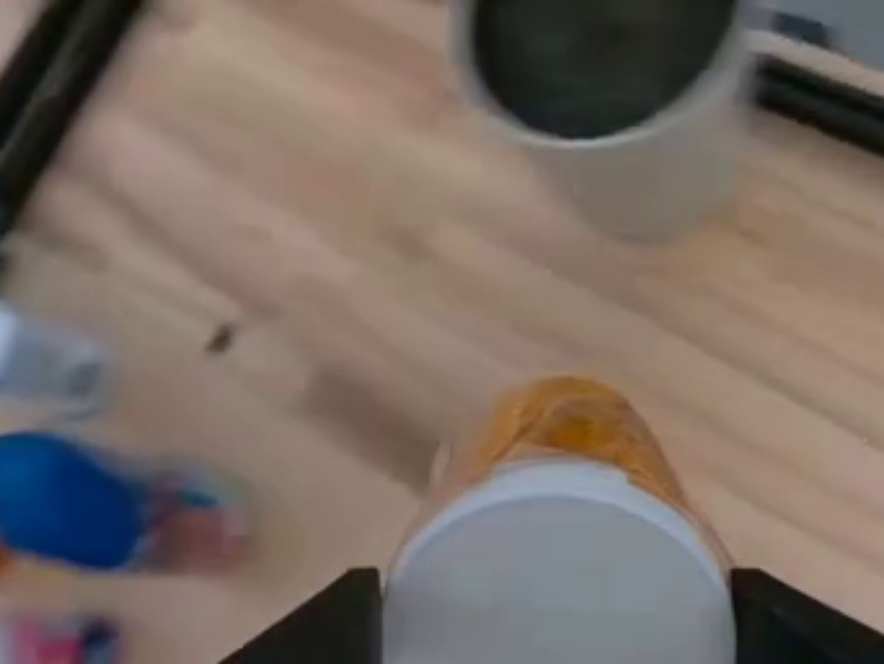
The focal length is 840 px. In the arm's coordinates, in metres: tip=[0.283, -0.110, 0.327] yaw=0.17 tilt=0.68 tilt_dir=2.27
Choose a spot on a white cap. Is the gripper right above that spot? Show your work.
White cap: pixel (554, 631)
Spot straight below the gripper: (562, 600)
Gap right in the picture ≈ -0.001 m
Gap up in the picture ≈ -0.004 m
Picture right, in the arm's axes = (cos(yaw), sin(yaw)) = (cos(0.17), sin(0.17)) = (0.986, 0.169)
Picture up, in the arm's axes = (-sin(yaw), cos(yaw)) = (-0.169, 0.986)
Move = gap right × picture right + gap up × picture up = -0.001 × (0.986, 0.169) + (-0.004) × (-0.169, 0.986) = (0.000, -0.004) m
Target = tip + move = (0.283, -0.110) + (0.000, -0.004) = (0.283, -0.114) m
Distance to move = √(0.000² + (-0.004)²) = 0.004 m
Lined up (within 0.02 m)? 0.004 < 0.02, so yes
